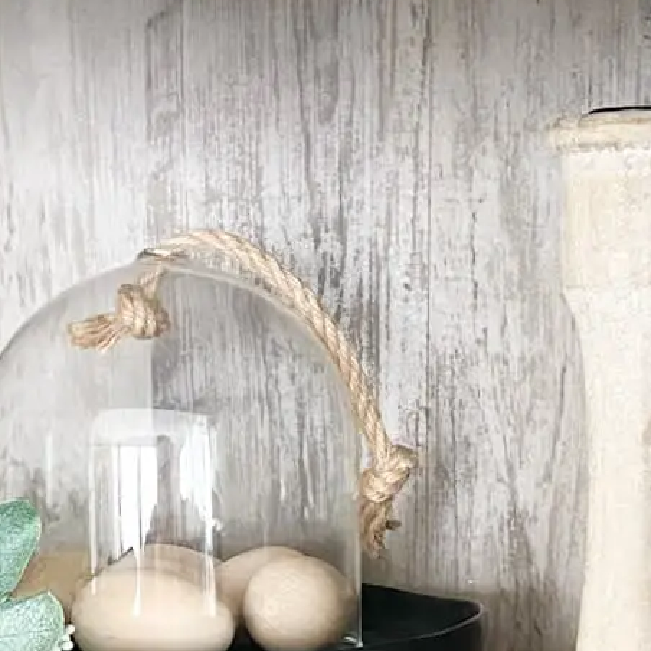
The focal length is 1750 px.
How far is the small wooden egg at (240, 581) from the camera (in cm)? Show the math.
Endpoints: (300, 551), (233, 618)
Real span ≈ 4.2 cm
Span in pixels = √((300 − 233)² + (618 − 551)²) = 95 px
Depth = focal length × real span ÷ span in pixels = 1750 × 4.2 ÷ 95 = 77.4 cm
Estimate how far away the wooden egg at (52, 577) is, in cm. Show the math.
Endpoints: (14, 597), (87, 552)
Real span ≈ 3.9 cm
Span in pixels = √((87 − 14)² + (597 − 552)²) = 86 px
Depth = focal length × real span ÷ span in pixels = 1750 × 3.9 ÷ 86 = 79.4 cm
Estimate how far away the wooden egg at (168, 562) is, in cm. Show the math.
Endpoints: (109, 563), (216, 580)
Real span ≈ 4.8 cm
Span in pixels = √((216 − 109)² + (580 − 563)²) = 108 px
Depth = focal length × real span ÷ span in pixels = 1750 × 4.8 ÷ 108 = 77.8 cm
